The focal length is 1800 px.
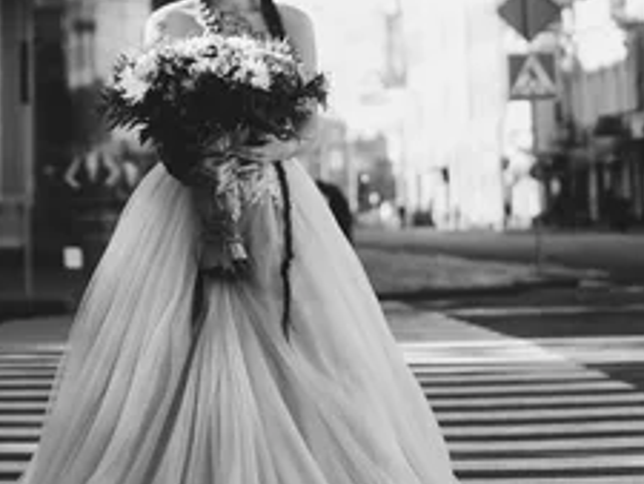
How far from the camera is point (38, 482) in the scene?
18.6ft

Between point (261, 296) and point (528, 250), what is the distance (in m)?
34.8

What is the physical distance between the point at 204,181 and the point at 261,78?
1.28 feet

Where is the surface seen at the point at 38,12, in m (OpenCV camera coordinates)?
(-4.57, -3.69, 28.72)

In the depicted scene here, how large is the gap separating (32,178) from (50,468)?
23091mm

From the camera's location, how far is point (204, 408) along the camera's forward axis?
534 centimetres

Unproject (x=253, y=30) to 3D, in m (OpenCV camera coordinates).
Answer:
(-0.22, -0.68, 5.73)

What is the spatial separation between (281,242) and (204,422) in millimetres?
657

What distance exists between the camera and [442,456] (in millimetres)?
5718

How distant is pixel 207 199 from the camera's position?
5615mm

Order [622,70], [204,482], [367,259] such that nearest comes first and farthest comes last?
1. [204,482]
2. [367,259]
3. [622,70]

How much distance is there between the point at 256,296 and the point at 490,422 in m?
4.83

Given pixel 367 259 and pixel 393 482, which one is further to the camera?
pixel 367 259

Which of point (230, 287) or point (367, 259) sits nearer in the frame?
point (230, 287)

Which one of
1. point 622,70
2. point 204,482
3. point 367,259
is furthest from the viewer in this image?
point 622,70

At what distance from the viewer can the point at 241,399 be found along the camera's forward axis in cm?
532

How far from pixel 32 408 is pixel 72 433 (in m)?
5.54

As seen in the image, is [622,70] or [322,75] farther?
[622,70]

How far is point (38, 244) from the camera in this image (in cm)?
2878

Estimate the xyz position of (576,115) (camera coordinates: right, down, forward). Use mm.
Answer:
(11128, -5525, 79159)

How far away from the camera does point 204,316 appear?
5526mm

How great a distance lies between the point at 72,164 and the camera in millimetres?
28671

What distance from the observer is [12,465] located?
8550 mm
